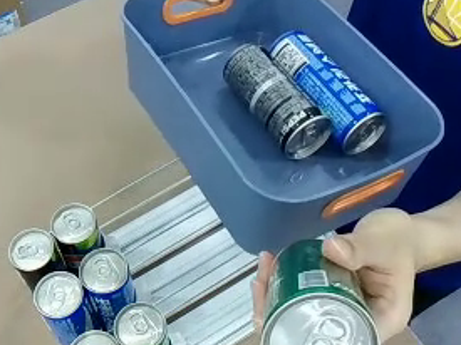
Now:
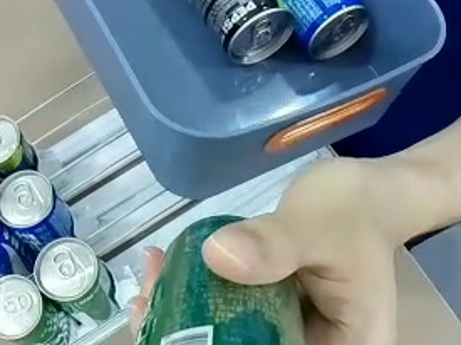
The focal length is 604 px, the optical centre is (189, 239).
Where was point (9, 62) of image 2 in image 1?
[68, 160]
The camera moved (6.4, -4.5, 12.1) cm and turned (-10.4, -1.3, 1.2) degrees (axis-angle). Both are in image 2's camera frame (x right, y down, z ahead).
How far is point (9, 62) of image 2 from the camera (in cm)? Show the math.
In image 1: (68, 160)
Lens distortion: too large to triangulate
Depth by eye: about 70.2 cm
